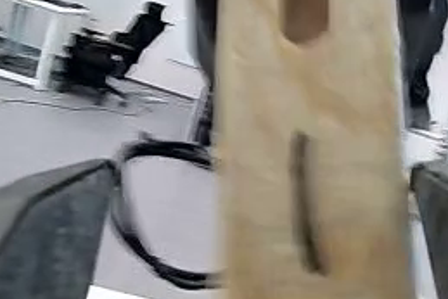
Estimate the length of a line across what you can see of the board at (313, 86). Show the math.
Physical span: about 3.4 cm
Edge pixels: (219, 89), (399, 84)
Span in pixels = sqrt((399 - 219)^2 + (89 - 84)^2) = 180 px
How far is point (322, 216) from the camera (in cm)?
9.2
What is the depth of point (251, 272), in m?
0.09
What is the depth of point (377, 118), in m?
0.10
